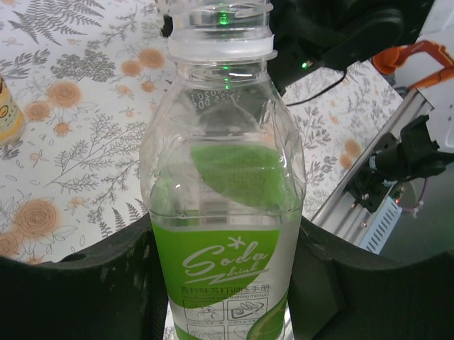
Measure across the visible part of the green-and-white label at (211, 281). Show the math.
Actual span ~ 4.5 cm
Edge pixels: (166, 283), (288, 279)
Apparent span = sqrt((288 - 166)**2 + (283 - 279)**2) = 122 px
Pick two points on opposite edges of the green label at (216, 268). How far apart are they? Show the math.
Actual span ~ 3.7 cm
Edge pixels: (162, 266), (268, 270)
Apparent span = sqrt((268 - 162)**2 + (270 - 266)**2) = 106 px
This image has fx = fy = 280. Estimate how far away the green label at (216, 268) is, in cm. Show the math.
Depth = focal length * actual span / apparent span = 280 * 3.7 / 106 = 9.8 cm
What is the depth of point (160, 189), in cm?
8.6
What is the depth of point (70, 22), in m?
0.42
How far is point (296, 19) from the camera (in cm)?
21.2
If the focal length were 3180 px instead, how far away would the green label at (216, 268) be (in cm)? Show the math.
Depth = focal length * actual span / apparent span = 3180 * 3.7 / 106 = 111.0 cm
